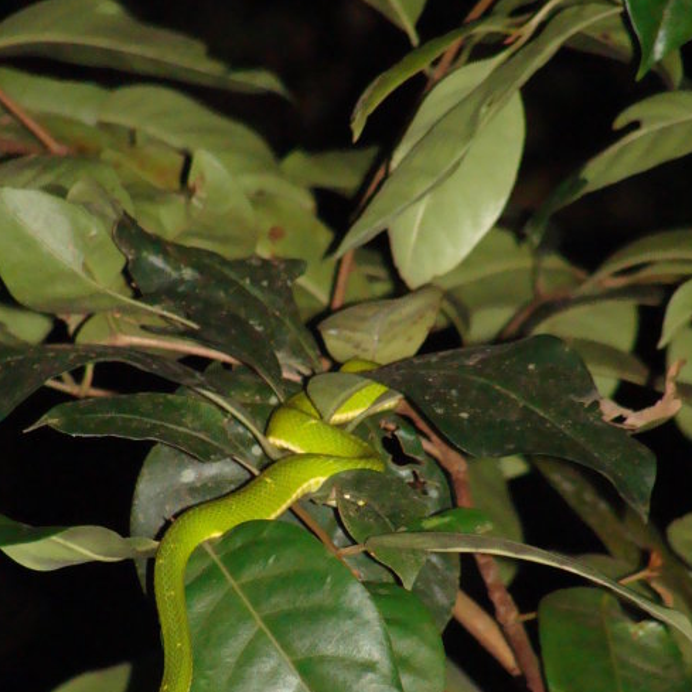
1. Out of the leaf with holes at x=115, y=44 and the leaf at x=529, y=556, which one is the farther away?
leaf with holes
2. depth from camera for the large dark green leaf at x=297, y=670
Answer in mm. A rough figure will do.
541
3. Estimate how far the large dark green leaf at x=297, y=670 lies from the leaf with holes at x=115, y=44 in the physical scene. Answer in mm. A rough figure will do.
360
